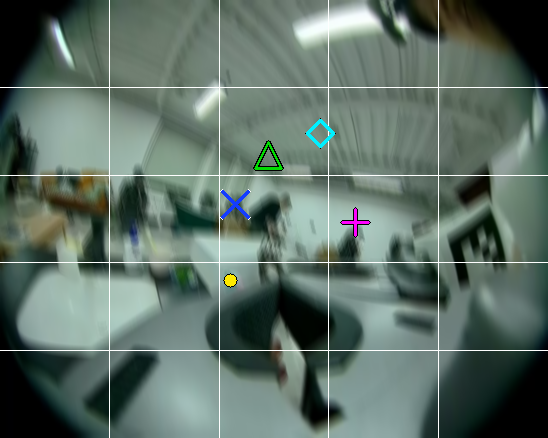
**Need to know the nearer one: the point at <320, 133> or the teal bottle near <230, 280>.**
the teal bottle near <230, 280>

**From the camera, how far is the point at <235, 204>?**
4.43 m

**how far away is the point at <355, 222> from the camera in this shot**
3.55 m

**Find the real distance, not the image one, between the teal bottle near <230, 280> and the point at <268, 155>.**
4.18 m

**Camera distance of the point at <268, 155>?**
3.85 m

